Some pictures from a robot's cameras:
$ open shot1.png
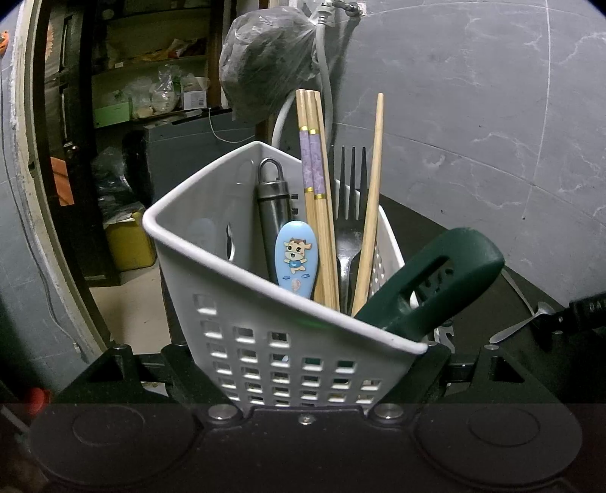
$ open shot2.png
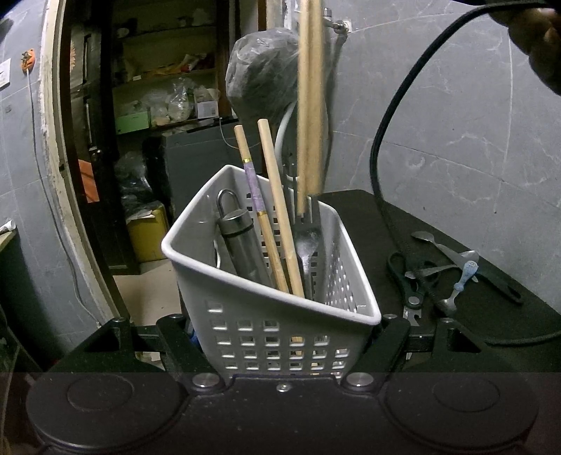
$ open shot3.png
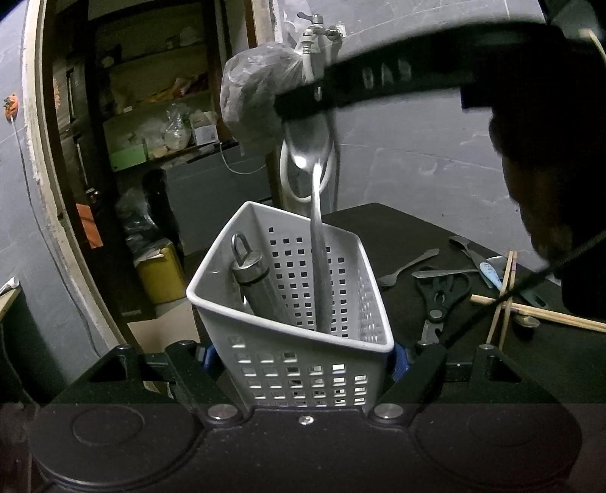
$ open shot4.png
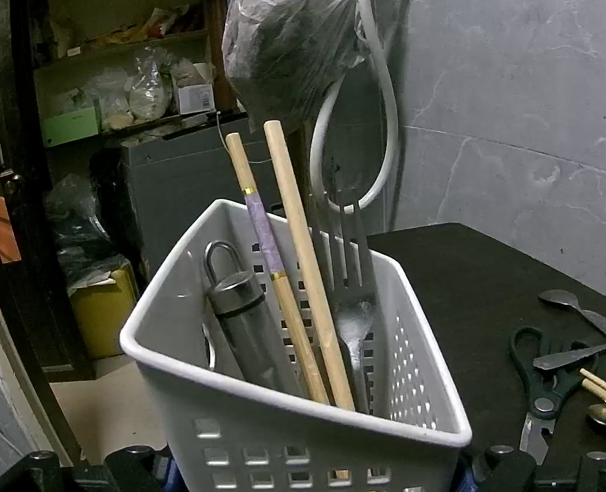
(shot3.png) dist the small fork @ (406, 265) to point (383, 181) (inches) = 12.6
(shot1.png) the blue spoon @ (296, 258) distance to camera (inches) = 5.7
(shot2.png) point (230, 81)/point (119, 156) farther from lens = point (119, 156)
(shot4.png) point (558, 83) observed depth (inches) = 17.7
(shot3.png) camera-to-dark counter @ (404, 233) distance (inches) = 20.9
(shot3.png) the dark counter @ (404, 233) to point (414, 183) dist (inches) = 5.2
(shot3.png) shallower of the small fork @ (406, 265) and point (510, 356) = point (510, 356)
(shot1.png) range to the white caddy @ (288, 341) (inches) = 3.2
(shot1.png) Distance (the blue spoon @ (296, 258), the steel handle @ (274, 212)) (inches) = 1.1
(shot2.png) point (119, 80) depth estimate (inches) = 53.0
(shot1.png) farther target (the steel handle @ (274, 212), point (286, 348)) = steel handle @ (274, 212)
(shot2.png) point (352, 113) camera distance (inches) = 25.3
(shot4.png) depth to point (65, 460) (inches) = 35.0
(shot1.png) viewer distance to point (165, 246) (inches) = 2.7
